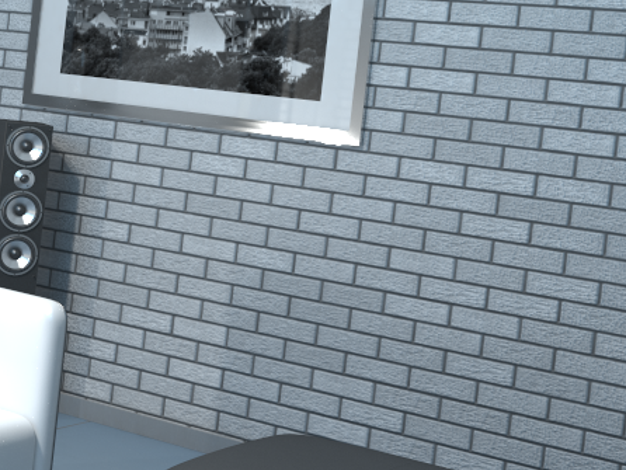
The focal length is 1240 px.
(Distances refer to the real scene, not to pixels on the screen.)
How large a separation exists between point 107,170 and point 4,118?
1.82 ft

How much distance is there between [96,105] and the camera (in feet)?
15.0

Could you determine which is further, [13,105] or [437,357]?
[13,105]

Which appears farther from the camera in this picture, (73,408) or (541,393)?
(73,408)

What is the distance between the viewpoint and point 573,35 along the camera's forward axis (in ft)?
11.8

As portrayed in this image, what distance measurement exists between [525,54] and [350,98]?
62 centimetres

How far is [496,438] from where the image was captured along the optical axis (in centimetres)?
378

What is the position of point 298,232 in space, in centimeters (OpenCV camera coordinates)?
(-5, -1, 414)

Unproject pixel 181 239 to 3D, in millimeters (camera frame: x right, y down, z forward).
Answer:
(-453, 12, 4407)

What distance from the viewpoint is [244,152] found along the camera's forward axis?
4.25 meters

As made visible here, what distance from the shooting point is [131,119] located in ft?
14.8

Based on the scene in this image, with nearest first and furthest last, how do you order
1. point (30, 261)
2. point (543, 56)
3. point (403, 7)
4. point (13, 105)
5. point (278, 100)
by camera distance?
point (543, 56) < point (403, 7) < point (278, 100) < point (30, 261) < point (13, 105)

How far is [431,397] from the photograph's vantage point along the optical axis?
3.89 meters

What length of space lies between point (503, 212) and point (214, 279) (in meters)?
1.11

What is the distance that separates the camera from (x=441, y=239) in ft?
12.7

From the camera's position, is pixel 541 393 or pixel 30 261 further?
pixel 30 261

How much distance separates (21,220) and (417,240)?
1.44 metres

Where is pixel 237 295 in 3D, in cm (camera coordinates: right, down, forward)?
(-25, 20, 428)

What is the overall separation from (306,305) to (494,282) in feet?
2.25

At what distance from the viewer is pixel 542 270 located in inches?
145

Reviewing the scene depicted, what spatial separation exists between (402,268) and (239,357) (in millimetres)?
701

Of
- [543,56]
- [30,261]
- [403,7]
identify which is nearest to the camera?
[543,56]

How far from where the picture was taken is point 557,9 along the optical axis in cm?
362
